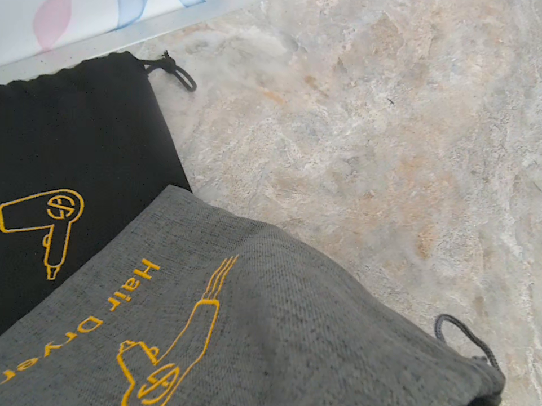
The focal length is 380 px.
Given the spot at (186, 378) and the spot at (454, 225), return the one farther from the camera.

spot at (454, 225)

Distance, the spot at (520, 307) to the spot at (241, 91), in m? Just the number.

0.295

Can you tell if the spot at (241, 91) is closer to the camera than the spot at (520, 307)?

nope

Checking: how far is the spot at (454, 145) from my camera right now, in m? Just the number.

0.354

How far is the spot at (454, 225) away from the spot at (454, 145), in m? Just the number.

0.081

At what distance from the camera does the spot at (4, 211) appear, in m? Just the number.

0.277

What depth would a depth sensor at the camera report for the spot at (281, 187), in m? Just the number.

0.314

